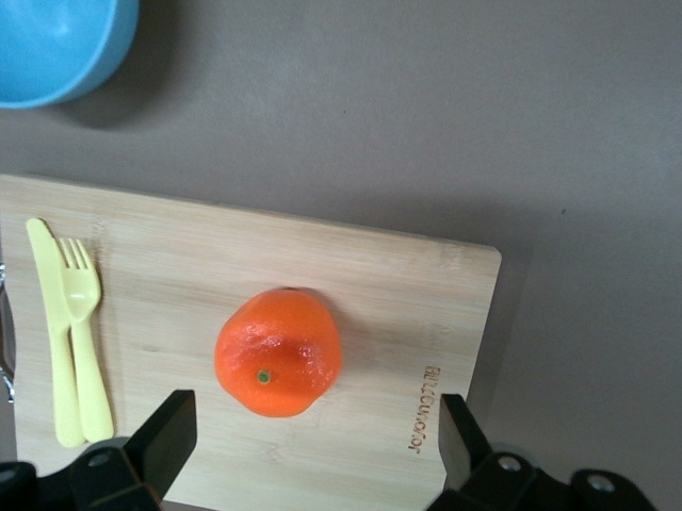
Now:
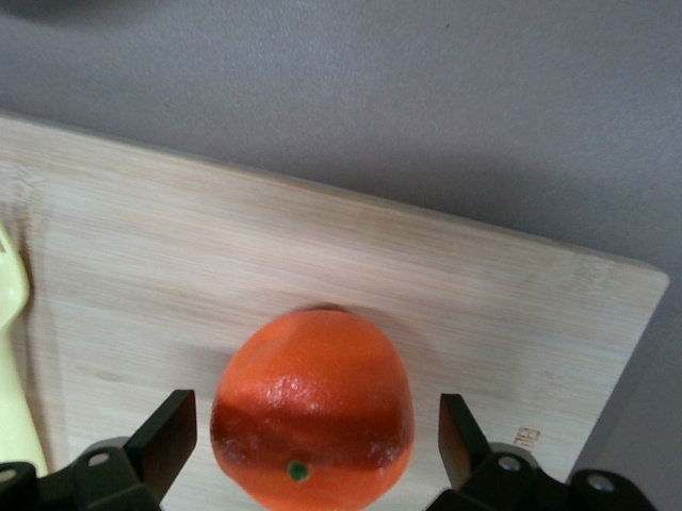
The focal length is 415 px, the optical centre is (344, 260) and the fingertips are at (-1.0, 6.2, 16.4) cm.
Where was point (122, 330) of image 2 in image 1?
[158, 315]
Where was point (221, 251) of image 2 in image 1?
[218, 258]
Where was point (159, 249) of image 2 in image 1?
[180, 260]
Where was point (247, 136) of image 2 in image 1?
[231, 186]
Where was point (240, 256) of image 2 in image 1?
[229, 260]
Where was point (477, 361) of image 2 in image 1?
[389, 320]
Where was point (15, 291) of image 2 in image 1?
[93, 292]
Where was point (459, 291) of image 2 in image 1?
[369, 273]
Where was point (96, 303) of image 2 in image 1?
[142, 299]
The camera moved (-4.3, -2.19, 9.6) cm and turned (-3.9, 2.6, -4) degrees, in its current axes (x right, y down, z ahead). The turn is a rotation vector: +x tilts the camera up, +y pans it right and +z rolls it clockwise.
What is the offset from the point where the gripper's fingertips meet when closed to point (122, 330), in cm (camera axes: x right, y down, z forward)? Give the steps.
Same point in image 1: (158, 315)
Lens distortion: small
With the camera's turn undone = (158, 315) rotated by (3.9, -2.6, 4) degrees = (134, 273)
Parallax in y = 273 − 330 = -57 px
Pixels from centre = 273 − 260 = 13 px
Depth = (focal length × move down − pixels from centre × move ahead) / parallax = (415 × (-2.19) − 13 × 9.6) / (-57) = (-908.85 − 124.8) / (-57) = -1033.65 / (-57) = 18.1 cm
Right of the camera = (x − centre x) × depth / focal length = (122 − 344) × 18.1 / 415 = -9.7 cm
Down from the camera = (y − centre y) × depth / focal length = (330 − 260) × 18.1 / 415 = 3.1 cm
From the fingertips = (right, down, depth) − fingertips = (-9.7, 3.1, 18.1) − (-1.0, 6.2, 16.4) = (-8.7, -3.1, 1.7) cm
If I closed now, would that point be between the fingertips? no
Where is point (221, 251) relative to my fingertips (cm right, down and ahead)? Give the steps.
Same point in image 1: (218, 258)
Lens distortion: small
With the camera's turn undone = (218, 258) rotated by (3.9, -2.6, 4) degrees = (198, 220)
Parallax in y = 220 − 251 = -31 px
Pixels from centre = 220 − 260 = -40 px
Depth = (focal length × move down − pixels from centre × move ahead) / parallax = (415 × (-2.19) − (-40) × 9.6) / (-31) = (-908.85 − (-384)) / (-31) = -524.85 / (-31) = 16.9 cm
Right of the camera = (x − centre x) × depth / focal length = (221 − 344) × 16.9 / 415 = -5.0 cm
Down from the camera = (y − centre y) × depth / focal length = (251 − 260) × 16.9 / 415 = -0.4 cm
From the fingertips = (right, down, depth) − fingertips = (-5.0, -0.4, 16.9) − (-1.0, 6.2, 16.4) = (-4.0, -6.6, 0.5) cm
If I closed now, would that point be between the fingertips? no
